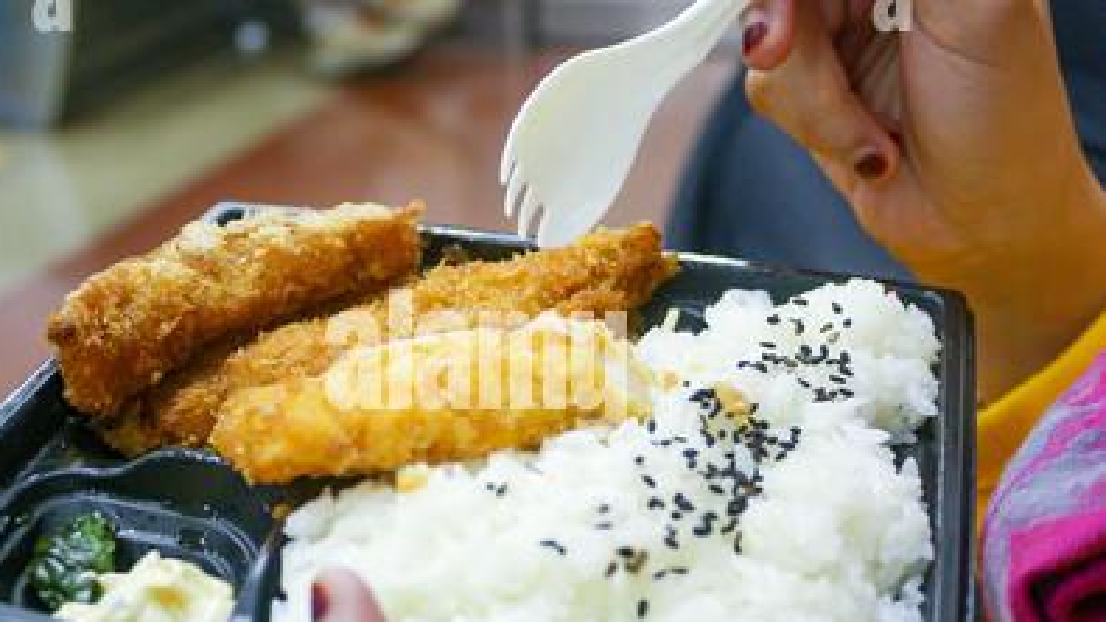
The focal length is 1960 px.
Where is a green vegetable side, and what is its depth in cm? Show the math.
Position in the image: (74, 561)
Edges: (40, 600), (110, 522)
Size in the image = √((110 - 40)² + (600 - 522)²) = 105 px
Physical size ≈ 2.1 cm
Depth = focal length · physical size / size in the image = 1960 · 2.1 / 105 = 39.2 cm
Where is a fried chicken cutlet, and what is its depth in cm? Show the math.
Position in the image: (438, 292)
Edges: (102, 427), (656, 247)
Size in the image = √((656 - 102)² + (427 - 247)²) = 583 px
Physical size ≈ 13.3 cm
Depth = focal length · physical size / size in the image = 1960 · 13.3 / 583 = 44.7 cm
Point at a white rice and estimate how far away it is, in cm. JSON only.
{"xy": [656, 595], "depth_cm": 37.2}
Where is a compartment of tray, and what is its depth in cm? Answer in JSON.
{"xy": [138, 516], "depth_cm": 40.9}
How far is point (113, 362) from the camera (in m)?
0.422
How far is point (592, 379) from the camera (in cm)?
40.7
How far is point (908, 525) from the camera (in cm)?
38.4
